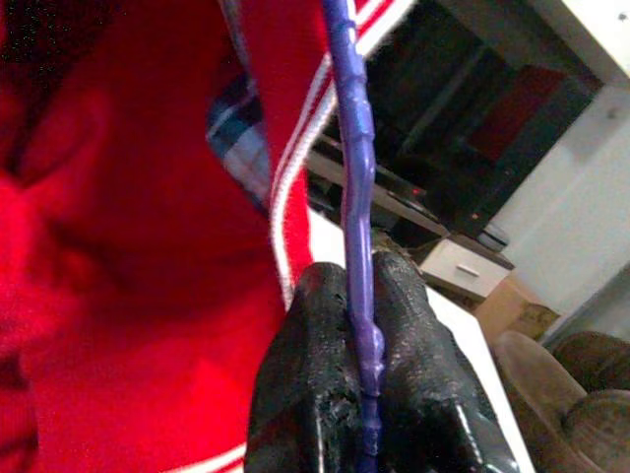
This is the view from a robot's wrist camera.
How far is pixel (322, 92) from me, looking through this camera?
8.5 centimetres
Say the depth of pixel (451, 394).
5.5 centimetres
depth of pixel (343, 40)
7.0 centimetres
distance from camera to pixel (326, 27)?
7.3 centimetres
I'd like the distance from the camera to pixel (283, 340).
6.8 centimetres
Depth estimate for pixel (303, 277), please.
8.2 centimetres
